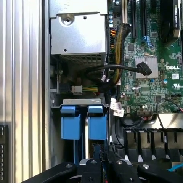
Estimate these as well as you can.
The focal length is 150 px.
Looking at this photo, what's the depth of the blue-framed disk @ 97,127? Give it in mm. 174
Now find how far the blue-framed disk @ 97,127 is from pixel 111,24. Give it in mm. 229
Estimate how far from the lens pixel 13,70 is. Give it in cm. 35.1
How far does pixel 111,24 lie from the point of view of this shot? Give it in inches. 12.2
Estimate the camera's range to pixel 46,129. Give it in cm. 16.3
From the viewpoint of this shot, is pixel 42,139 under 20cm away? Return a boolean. True
